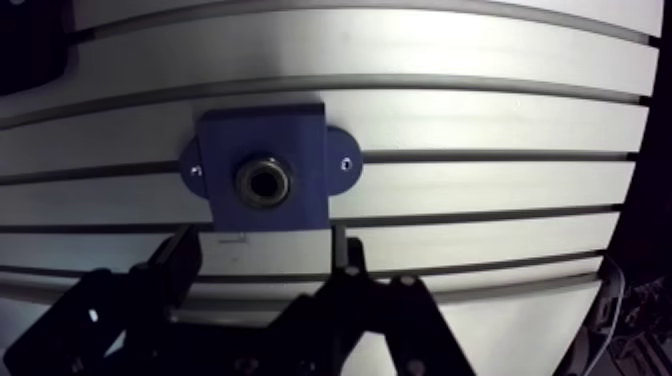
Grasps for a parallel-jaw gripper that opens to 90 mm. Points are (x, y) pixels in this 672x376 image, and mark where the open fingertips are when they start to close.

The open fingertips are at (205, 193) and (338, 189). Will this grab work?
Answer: Yes

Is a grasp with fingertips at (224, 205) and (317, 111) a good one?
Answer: No

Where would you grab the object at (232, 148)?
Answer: [[200, 168], [338, 163]]

